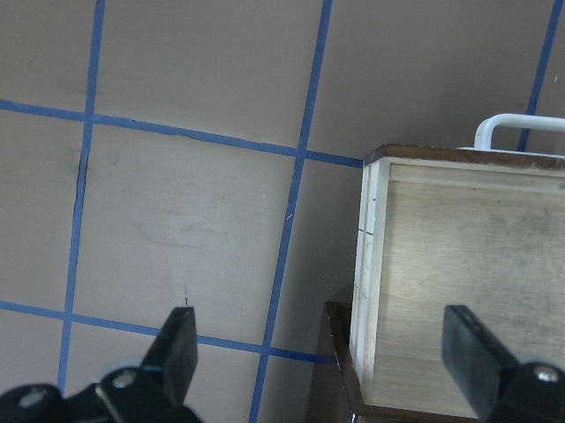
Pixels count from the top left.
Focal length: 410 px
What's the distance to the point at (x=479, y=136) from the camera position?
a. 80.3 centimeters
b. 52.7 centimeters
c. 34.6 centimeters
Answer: c
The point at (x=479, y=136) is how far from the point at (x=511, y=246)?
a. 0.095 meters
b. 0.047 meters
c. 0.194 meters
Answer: a
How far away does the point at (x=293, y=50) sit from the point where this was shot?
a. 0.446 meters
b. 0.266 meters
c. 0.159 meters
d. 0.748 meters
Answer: a
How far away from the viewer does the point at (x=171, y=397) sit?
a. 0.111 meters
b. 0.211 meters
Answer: a
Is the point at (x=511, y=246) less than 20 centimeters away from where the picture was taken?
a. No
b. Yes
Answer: a
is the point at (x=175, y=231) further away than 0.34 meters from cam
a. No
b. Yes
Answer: b
